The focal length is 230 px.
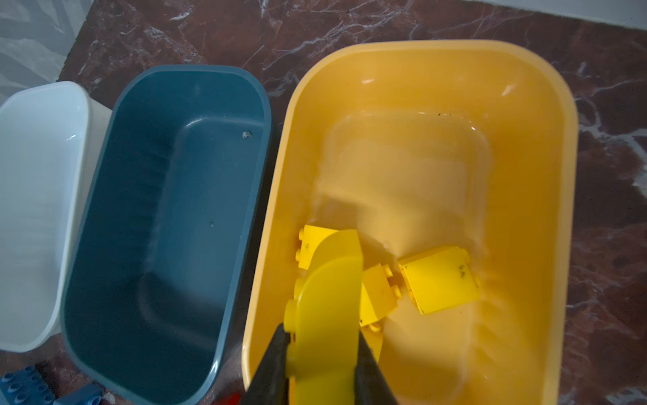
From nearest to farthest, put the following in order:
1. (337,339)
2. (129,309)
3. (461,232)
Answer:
(337,339) → (461,232) → (129,309)

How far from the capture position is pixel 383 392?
60 millimetres

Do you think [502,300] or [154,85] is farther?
[154,85]

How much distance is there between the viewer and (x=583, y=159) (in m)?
0.168

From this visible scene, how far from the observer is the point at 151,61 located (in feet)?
0.986

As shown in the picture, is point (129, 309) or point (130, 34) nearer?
point (129, 309)

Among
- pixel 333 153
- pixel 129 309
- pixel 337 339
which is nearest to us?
pixel 337 339

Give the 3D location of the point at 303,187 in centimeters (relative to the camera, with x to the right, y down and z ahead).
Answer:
(-1.0, -1.3, 18.8)

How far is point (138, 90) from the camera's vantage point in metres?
0.211

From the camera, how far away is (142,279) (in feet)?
0.811

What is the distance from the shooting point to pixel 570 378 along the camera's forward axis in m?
0.155

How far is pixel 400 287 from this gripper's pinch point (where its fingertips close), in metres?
0.116

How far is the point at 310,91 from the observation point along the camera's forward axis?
0.545ft

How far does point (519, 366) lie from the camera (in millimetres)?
124

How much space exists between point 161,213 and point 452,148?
298 millimetres

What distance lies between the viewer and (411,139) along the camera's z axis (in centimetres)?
19.7

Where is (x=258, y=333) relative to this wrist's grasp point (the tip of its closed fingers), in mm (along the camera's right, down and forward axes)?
(-36, 31, 59)

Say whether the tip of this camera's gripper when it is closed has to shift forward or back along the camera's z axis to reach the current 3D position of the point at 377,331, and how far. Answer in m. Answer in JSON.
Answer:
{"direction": "forward", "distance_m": 0.081}

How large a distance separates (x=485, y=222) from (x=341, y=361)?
0.531 feet

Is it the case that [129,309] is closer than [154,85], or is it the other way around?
[154,85]

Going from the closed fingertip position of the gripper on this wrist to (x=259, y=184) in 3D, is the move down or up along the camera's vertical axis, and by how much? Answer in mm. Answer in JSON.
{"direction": "up", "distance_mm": 63}

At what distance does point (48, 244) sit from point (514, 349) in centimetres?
49.1

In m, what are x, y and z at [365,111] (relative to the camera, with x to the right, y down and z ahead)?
(0.046, -0.078, 0.205)

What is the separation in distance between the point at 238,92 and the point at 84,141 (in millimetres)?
154

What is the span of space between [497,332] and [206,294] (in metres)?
0.241

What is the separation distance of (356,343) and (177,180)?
260 mm

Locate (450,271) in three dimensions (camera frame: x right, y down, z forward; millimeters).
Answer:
(90, 42, 151)
